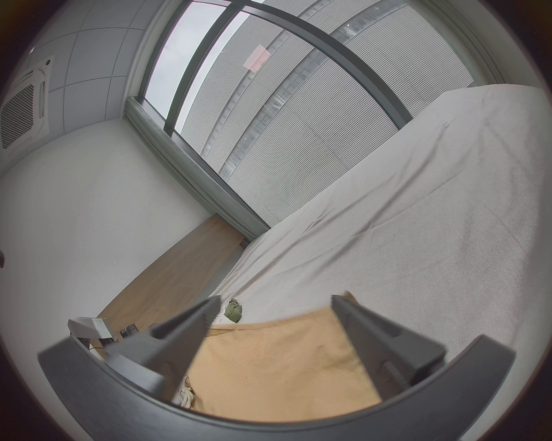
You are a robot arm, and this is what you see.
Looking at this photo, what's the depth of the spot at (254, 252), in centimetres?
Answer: ~105.1 cm.
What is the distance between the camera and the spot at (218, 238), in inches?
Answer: ~52.1 in.
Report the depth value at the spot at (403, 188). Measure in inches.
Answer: ~11.5 in.
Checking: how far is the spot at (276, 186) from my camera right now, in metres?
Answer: ~1.265 m.
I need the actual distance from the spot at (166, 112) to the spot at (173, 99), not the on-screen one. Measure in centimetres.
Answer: ~32.0 cm.
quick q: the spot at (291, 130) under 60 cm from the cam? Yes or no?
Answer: No.
